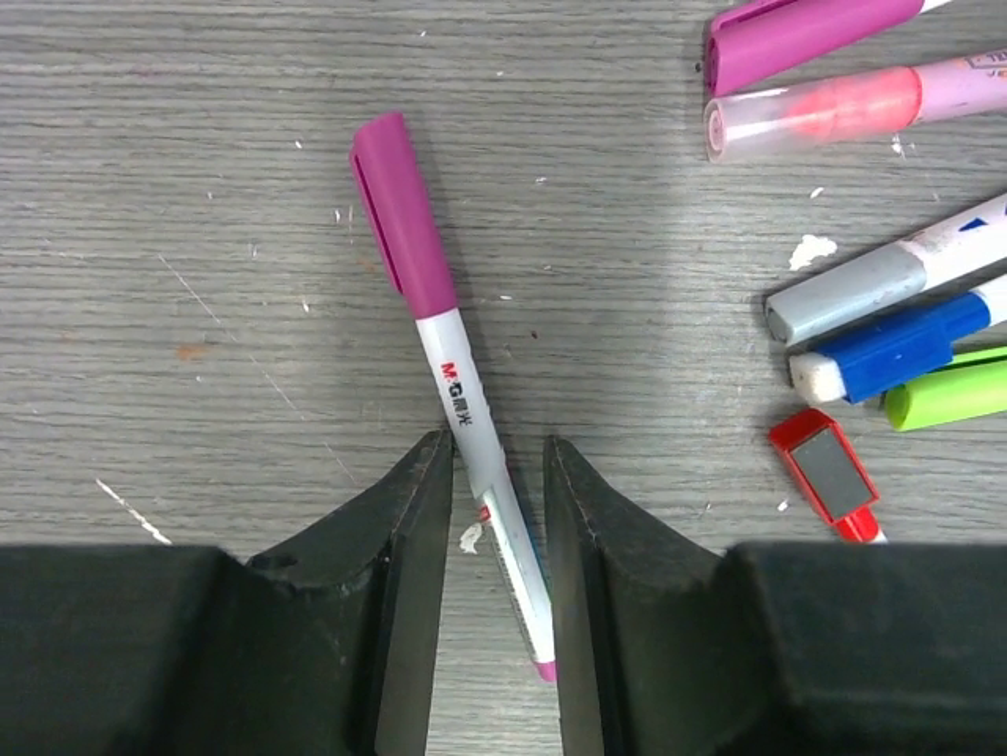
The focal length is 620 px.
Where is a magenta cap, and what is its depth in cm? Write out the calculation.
Position in the image: (383, 158)
Edges: (371, 122), (431, 316)
Span in the image = √((431 - 371)² + (316 - 122)²) = 203 px
Real span ≈ 4.1 cm
Depth = focal length × real span / span in the image = 620 × 4.1 / 203 = 12.5 cm
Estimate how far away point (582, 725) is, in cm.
8.1
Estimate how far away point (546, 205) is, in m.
0.14
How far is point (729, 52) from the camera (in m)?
0.12
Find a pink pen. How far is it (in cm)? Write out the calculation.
Position in the image: (841, 109)
Edges: (853, 76), (863, 136)
Span in the image = √((863 - 853)² + (136 - 76)²) = 61 px
Real span ≈ 1.2 cm
Depth = focal length × real span / span in the image = 620 × 1.2 / 61 = 12.2 cm
